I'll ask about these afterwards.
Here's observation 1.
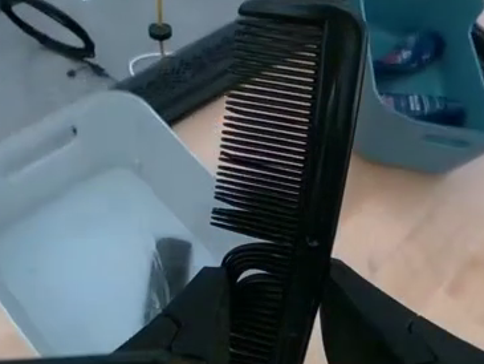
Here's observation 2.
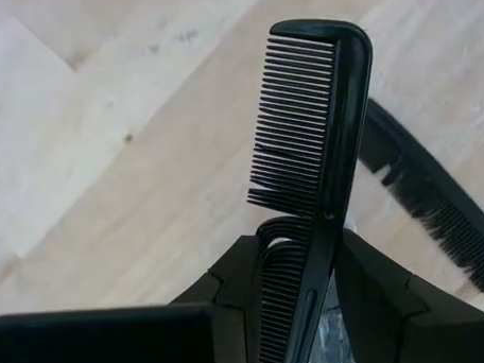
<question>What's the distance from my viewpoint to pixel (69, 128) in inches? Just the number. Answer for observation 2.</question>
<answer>7.8</answer>
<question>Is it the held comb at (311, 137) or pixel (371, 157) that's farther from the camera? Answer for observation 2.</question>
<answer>pixel (371, 157)</answer>
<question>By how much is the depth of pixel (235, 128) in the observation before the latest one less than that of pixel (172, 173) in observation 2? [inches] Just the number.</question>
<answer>3.6</answer>
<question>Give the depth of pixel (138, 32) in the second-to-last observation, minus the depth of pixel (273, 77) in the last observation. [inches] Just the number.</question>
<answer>56.5</answer>
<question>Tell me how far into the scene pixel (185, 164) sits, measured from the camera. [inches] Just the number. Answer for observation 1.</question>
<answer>11.0</answer>
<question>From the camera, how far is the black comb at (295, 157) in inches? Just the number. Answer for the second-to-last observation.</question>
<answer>3.9</answer>
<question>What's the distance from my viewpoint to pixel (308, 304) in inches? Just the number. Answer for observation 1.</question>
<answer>3.8</answer>
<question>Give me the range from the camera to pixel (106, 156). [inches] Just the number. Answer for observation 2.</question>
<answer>7.8</answer>
